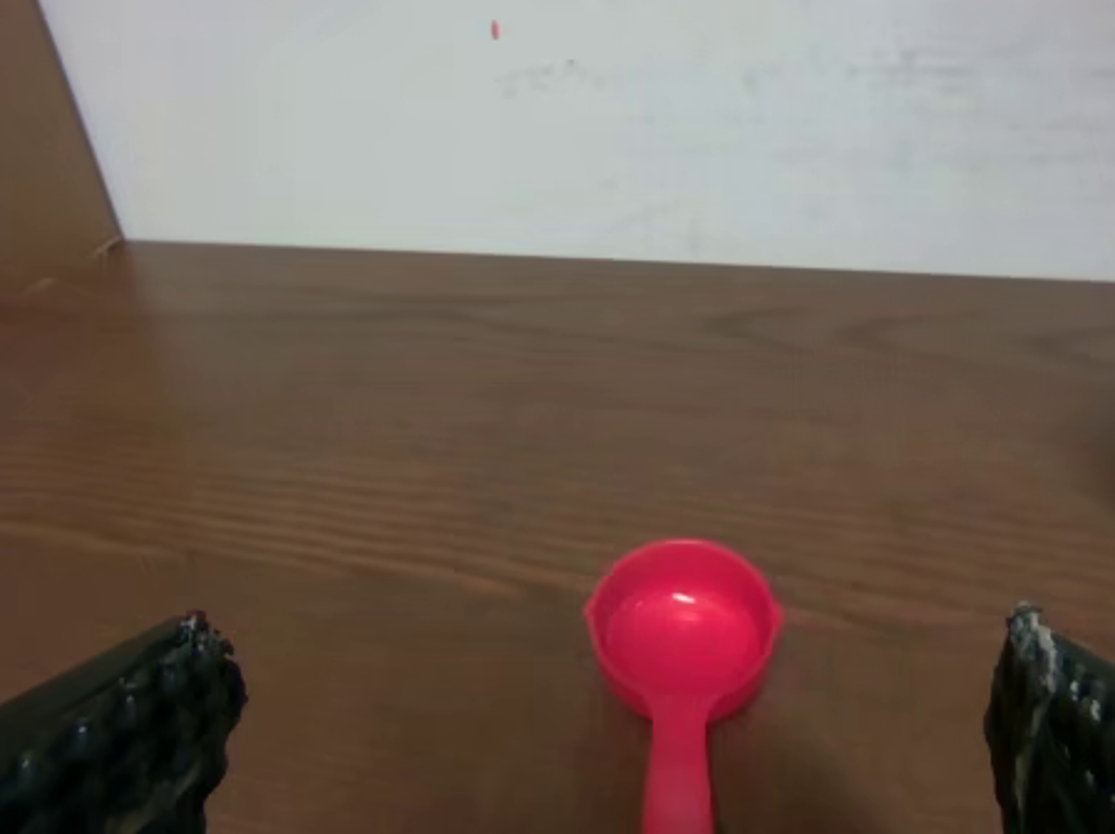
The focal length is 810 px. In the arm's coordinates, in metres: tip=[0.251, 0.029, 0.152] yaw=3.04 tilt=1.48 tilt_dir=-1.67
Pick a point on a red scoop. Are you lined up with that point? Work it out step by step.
Red scoop: at (684, 636)
Where the gripper would land if lowered vertically: below the image
Error right in the image ~ 0.020 m
Error up in the image ~ 0.140 m
Image right, in the arm's axes = (cos(yaw), sin(yaw)) = (cos(3.04), sin(3.04)) = (-0.995, 0.101)
Image up, in the arm's axes = (-sin(yaw), cos(yaw)) = (-0.101, -0.995)
Move = error right * image right + error up * image up = 0.020 * (-0.995, 0.101) + 0.140 * (-0.101, -0.995) = (-0.034, -0.137) m
Goal = tip + move = (0.251, 0.029) + (-0.034, -0.137) = (0.217, -0.108) m
Length of the move = sqrt((-0.034)**2 + (-0.137)**2) = 0.141 m
Lined up (within 0.02 m)? 0.141 >= 0.02, so no
